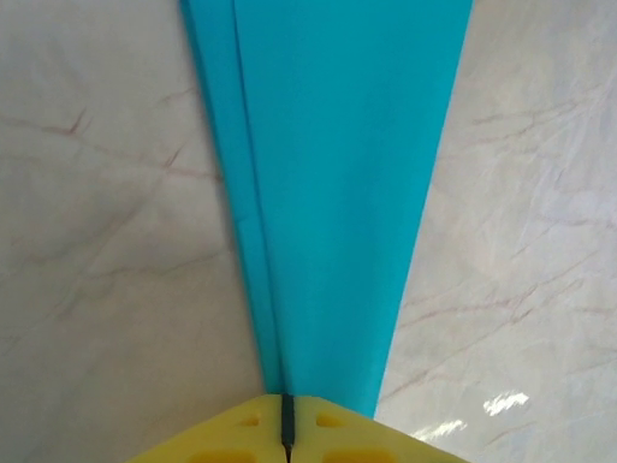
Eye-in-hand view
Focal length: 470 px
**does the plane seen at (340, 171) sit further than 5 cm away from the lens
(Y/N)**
Y

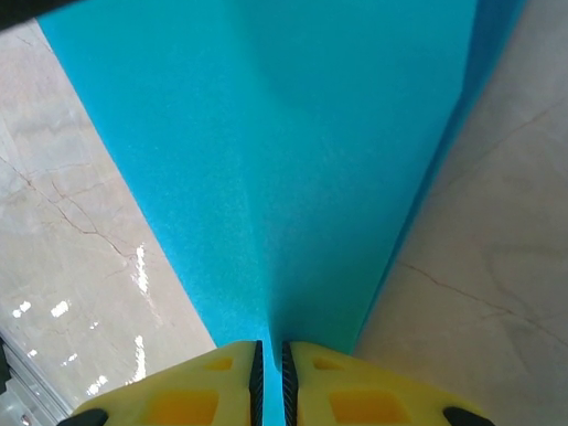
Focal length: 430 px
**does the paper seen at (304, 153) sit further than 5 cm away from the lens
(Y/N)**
Y

